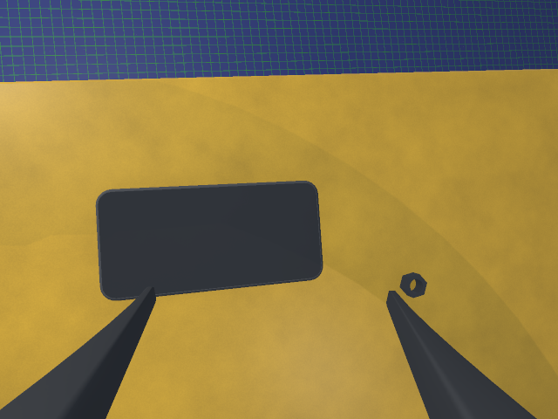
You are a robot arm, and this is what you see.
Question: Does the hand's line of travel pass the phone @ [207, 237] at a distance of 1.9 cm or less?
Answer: no

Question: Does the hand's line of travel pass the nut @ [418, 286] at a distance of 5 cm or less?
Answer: no

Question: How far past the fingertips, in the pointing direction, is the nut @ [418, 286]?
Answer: Something like 8.4 cm.

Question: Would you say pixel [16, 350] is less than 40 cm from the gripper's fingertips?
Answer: yes

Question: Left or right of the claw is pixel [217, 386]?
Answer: Looks like left.

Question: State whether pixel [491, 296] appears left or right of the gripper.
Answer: Right.

